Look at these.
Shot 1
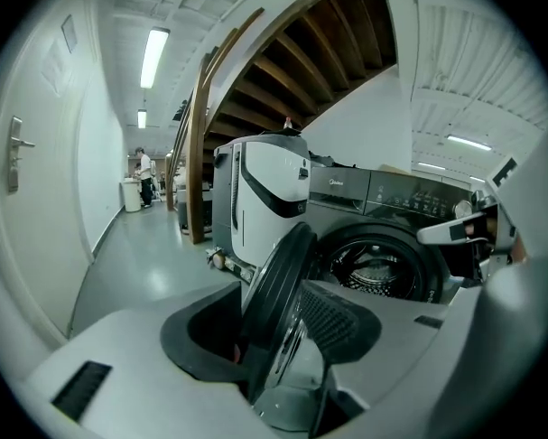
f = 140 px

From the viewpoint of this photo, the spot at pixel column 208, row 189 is 1.634 m away.
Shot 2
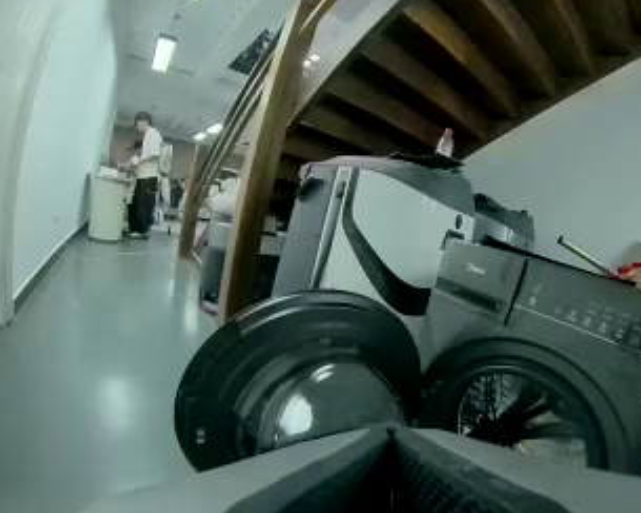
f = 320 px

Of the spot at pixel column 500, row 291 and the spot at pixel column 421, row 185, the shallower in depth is the spot at pixel column 500, row 291.
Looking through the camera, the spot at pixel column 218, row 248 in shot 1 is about 1.161 m away.
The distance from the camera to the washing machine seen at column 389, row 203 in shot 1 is 0.318 m.
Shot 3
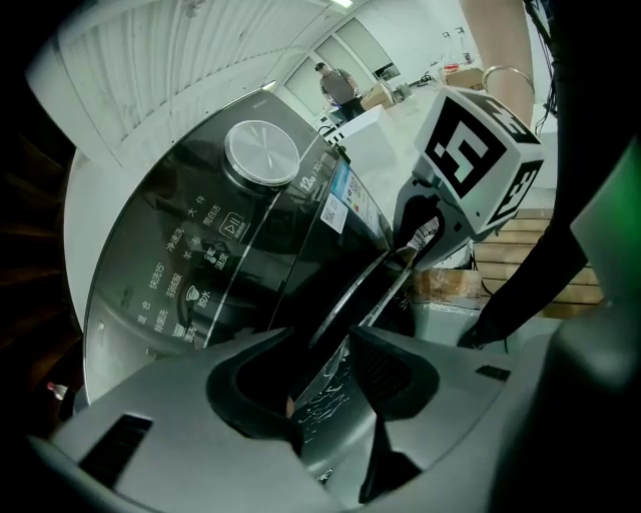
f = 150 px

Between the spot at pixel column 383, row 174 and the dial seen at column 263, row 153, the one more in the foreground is the dial seen at column 263, row 153.
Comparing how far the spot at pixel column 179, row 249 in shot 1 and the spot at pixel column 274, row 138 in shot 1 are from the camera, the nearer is the spot at pixel column 274, row 138 in shot 1.
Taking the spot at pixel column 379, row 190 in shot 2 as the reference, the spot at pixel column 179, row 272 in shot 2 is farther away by 2.065 m.
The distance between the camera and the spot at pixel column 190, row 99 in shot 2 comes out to 4.664 m.
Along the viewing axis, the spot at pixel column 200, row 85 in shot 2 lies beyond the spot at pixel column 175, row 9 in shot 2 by 1.596 m.
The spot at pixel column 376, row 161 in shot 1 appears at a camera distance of 1.388 m.
